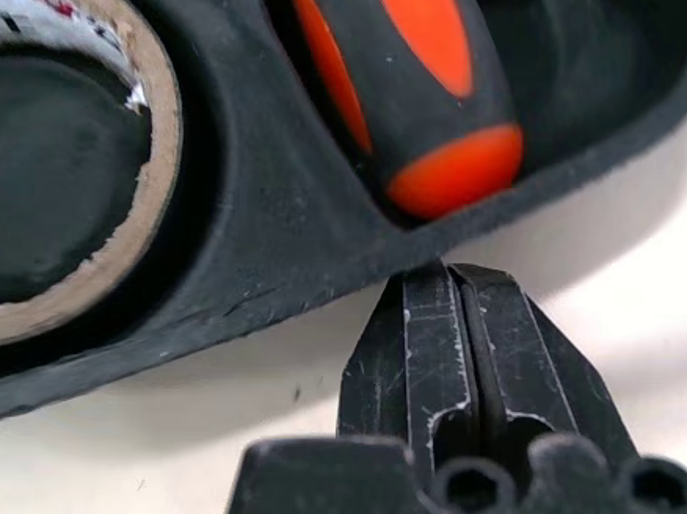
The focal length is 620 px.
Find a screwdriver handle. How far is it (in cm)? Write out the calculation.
Pixel: (396, 43)
Edge pixels: (318, 66), (476, 2)
Size in pixels = √((476 − 318)² + (66 − 2)²) = 170 px
Physical size ≈ 2.6 cm
Depth = focal length × physical size / size in pixels = 620 × 2.6 / 170 = 9.5 cm
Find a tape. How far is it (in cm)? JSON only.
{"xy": [3, 140], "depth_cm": 10.5}
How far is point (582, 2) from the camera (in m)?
0.12
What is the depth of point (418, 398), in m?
0.07
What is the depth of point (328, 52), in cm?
9.3
